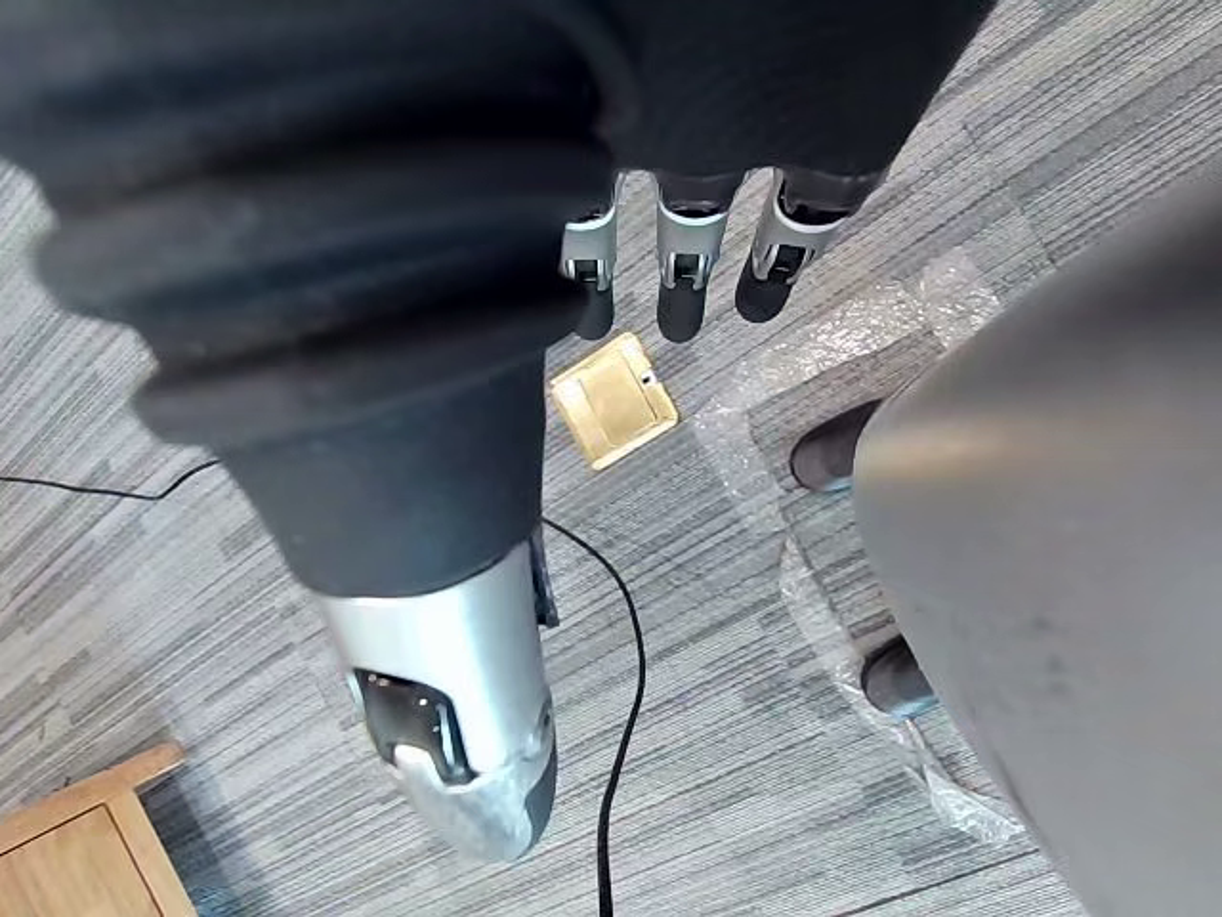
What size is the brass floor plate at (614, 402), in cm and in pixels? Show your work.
Actual size ≈ 11.2 cm
Opposite edges: (588, 357), (639, 445)
Size in pixels = √((639 − 588)² + (445 − 357)²) = 102 px
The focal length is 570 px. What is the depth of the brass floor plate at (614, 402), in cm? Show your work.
Distance from the camera = focal length × actual size / size in pixels = 570 × 11.2 / 102 = 62.6 cm
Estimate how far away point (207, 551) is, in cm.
83.1
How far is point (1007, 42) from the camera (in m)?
0.531
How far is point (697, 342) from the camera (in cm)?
62.0
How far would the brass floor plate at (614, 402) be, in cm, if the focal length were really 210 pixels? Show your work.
Distance from the camera = focal length × actual size / size in pixels = 210 × 11.2 / 102 = 23.1 cm
